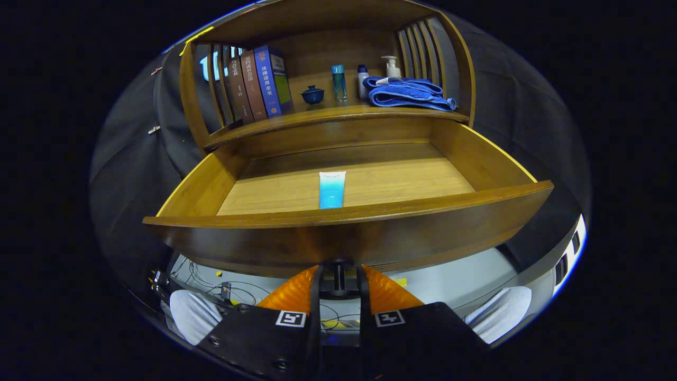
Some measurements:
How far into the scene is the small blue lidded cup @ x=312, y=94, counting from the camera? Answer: 0.390 metres
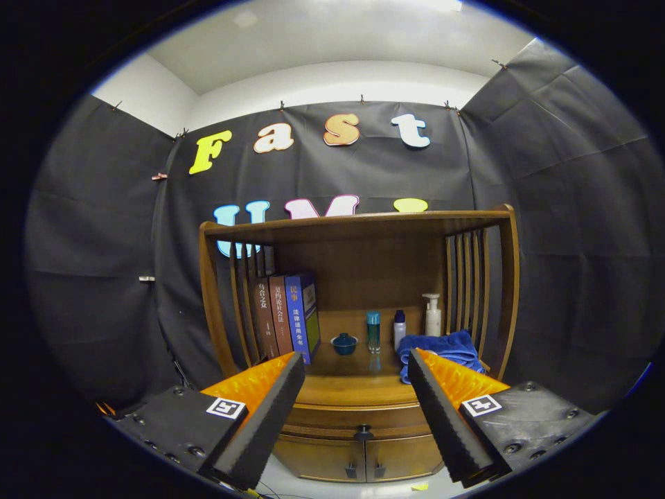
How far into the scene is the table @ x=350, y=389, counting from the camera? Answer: 0.378 metres
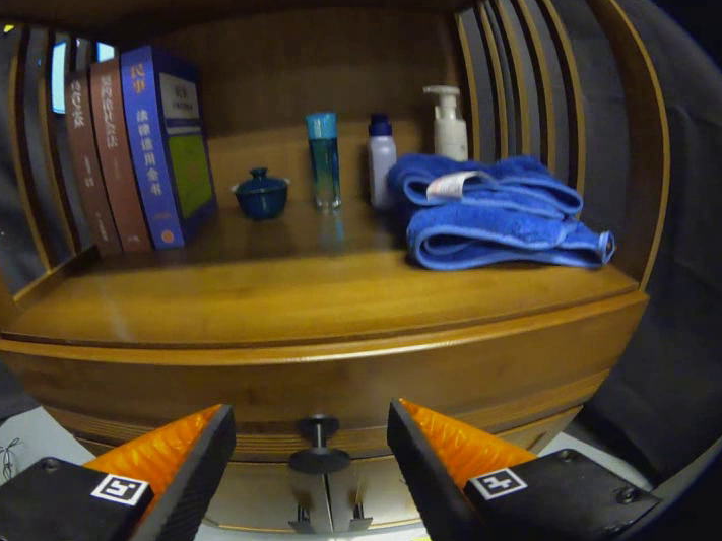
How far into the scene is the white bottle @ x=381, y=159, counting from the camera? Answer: 0.367 metres
